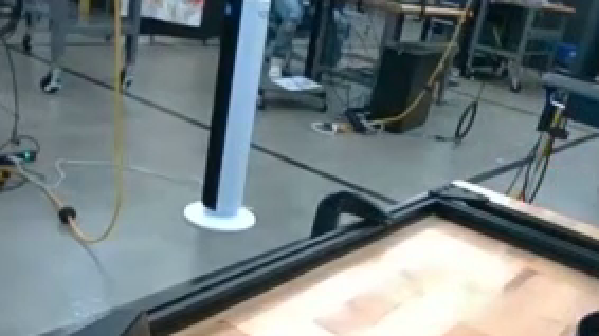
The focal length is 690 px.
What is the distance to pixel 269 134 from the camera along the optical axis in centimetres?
375.7

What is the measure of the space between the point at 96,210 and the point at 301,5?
2.375 meters

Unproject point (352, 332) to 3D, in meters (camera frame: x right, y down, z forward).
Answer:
(0.043, 0.134, 0.547)

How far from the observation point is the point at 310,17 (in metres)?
4.551

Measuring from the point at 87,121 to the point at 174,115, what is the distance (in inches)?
20.15

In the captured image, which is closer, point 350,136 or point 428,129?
point 350,136

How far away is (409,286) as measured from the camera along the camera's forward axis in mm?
647

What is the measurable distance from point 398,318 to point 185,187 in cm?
237.1

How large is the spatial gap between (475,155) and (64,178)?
2.332 metres

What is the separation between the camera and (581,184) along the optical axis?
3.573 meters

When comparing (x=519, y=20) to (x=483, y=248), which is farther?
(x=519, y=20)

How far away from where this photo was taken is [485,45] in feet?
16.355

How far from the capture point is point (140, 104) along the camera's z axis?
3.886 metres

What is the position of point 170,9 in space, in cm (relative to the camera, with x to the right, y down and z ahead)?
(-88.3, -108.2, 484.7)

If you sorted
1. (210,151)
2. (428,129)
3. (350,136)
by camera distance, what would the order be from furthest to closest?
1. (428,129)
2. (350,136)
3. (210,151)

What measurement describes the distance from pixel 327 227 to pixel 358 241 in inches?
1.80

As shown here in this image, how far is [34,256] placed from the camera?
214.2 centimetres

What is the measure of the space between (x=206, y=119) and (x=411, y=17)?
1.761 m

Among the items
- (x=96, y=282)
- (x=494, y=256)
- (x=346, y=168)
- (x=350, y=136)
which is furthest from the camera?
(x=350, y=136)

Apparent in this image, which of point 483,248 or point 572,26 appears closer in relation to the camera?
point 483,248

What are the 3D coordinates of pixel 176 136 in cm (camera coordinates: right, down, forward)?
(-60.8, -15.2, 346.5)

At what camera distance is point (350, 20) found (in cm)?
472.1

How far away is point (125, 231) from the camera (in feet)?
7.917
